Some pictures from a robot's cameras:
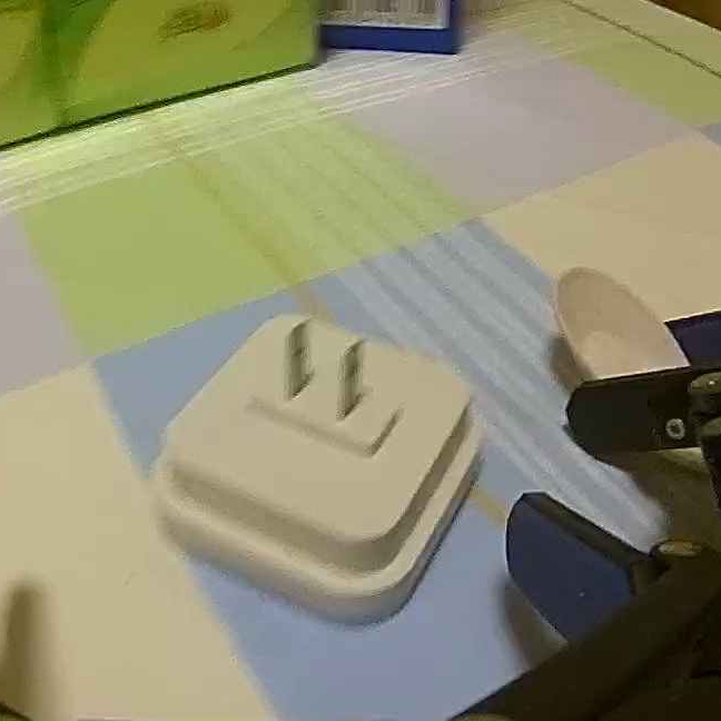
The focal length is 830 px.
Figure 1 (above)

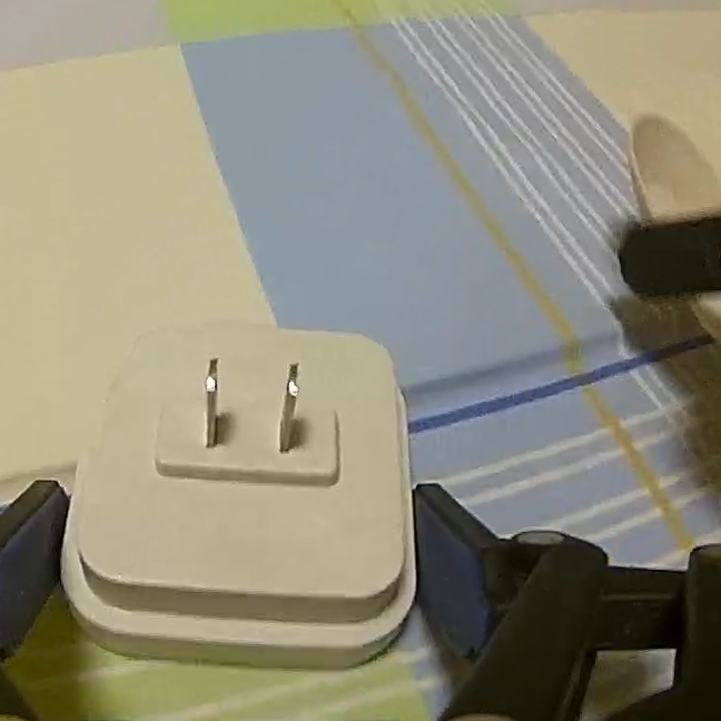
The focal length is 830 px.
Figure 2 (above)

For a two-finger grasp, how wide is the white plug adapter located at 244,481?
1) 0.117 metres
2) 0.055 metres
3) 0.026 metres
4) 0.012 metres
2
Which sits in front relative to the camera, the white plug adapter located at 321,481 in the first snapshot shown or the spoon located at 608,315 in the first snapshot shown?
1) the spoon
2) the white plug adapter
2
